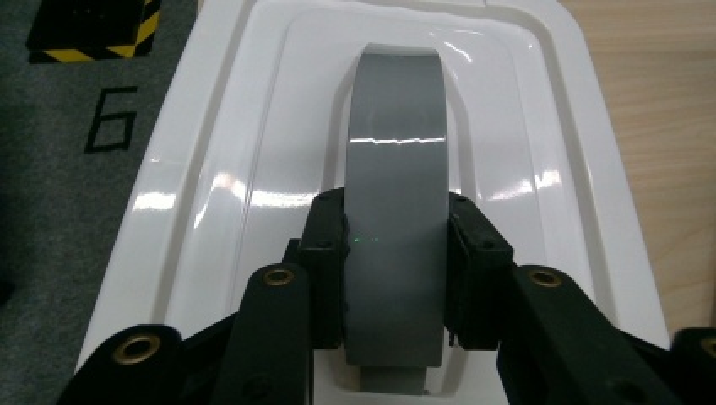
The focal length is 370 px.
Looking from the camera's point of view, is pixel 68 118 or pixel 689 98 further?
pixel 68 118

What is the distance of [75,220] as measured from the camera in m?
0.853

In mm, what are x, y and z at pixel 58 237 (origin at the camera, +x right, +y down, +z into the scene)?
(-689, 79, 836)

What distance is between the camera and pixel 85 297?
0.780m

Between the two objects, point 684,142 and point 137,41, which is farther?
point 137,41

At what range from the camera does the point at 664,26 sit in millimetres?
250

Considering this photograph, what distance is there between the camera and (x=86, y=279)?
796 mm

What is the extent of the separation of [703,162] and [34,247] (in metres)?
1.124

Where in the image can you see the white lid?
[220, 169]

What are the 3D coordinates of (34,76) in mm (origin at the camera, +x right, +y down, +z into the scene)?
(-912, -356, 1027)

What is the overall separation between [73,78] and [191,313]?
1254mm

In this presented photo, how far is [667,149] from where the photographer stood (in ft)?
0.687

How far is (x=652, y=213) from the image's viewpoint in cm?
19.3

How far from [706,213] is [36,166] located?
1.227 meters

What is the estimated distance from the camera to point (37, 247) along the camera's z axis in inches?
32.51

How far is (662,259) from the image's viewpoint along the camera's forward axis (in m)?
0.183

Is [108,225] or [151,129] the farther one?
[151,129]

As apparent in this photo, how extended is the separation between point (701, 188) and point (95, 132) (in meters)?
1.170
